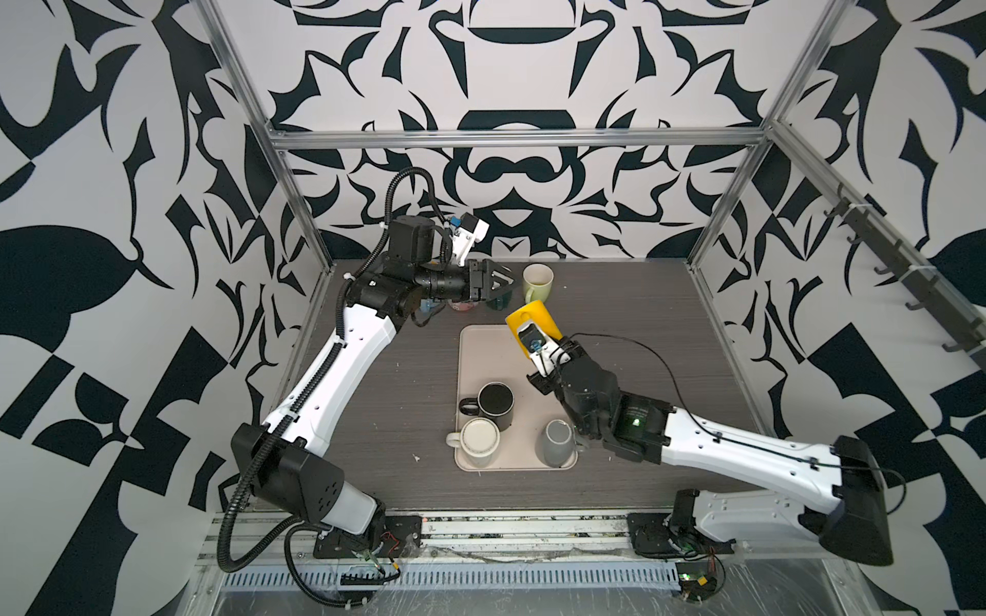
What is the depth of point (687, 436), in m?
0.493
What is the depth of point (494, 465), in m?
0.837
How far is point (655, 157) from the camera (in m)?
1.022
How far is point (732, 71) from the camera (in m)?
0.853
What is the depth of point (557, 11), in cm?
76.7
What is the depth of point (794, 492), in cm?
44.2
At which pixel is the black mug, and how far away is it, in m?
(492, 401), 0.842 m
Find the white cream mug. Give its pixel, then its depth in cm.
(479, 438), 80.3 cm
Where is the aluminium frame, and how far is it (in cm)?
(276, 140), 94.9 cm
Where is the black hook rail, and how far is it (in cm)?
(931, 293), 55.8 cm
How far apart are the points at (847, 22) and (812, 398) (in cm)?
73.1
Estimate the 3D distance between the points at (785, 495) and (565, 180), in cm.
83.3
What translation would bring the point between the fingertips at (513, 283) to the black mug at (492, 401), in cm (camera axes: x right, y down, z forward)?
-3.7, 24.8, 15.9
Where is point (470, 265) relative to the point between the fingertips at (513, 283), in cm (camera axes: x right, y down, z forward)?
-7.1, -2.4, -8.2
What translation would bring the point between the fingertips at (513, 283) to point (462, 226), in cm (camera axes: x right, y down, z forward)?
-8.5, -9.0, -4.6
